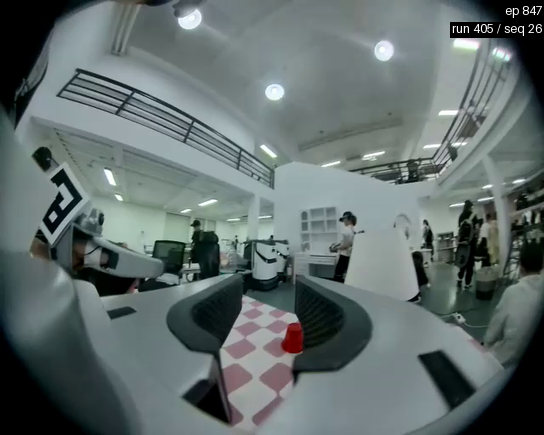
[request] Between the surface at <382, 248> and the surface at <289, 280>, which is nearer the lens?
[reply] surface at <382, 248>
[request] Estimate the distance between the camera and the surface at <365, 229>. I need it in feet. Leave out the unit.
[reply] 8.4
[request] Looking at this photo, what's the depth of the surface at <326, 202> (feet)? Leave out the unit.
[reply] 10.5
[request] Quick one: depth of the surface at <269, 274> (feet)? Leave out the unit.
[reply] 8.4
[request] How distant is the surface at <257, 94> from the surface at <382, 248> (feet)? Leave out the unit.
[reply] 17.5
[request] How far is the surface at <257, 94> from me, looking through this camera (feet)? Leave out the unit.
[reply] 11.4
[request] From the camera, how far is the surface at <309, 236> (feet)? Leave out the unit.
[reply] 10.4
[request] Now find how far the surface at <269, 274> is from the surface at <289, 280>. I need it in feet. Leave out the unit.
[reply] 2.3
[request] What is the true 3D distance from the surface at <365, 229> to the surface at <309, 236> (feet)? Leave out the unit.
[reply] 4.4
